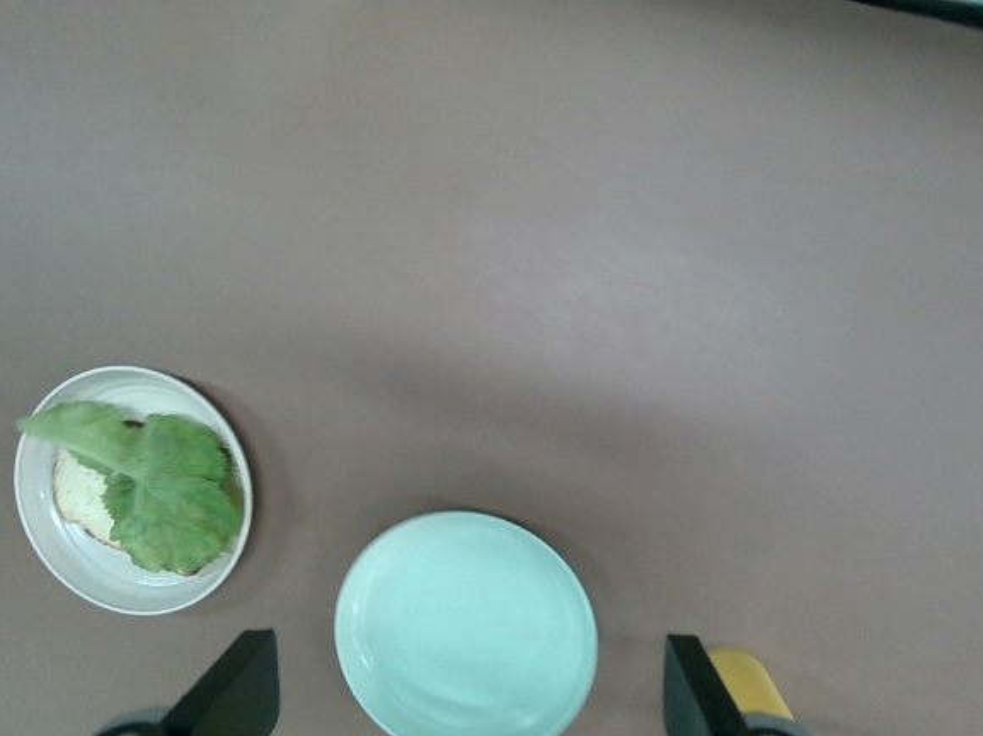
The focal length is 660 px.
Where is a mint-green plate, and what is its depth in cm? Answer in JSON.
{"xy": [465, 626], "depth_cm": 51.0}
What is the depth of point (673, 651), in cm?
13.8
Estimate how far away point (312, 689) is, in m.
0.540
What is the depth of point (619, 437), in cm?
48.8
